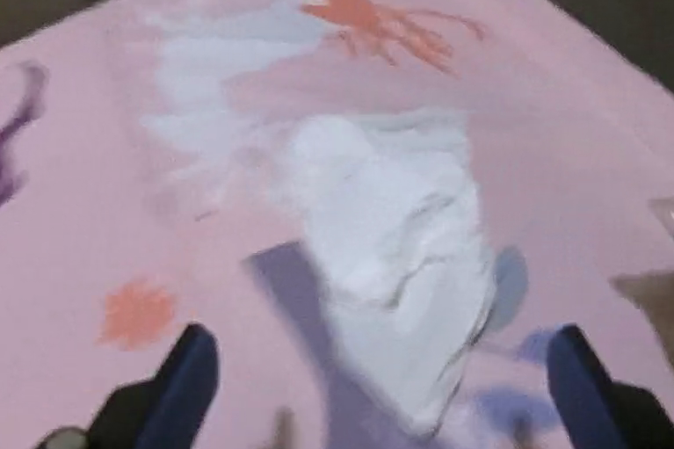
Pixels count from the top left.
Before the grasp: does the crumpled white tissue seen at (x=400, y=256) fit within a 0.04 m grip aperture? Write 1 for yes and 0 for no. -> 0
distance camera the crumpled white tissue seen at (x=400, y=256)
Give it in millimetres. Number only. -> 218
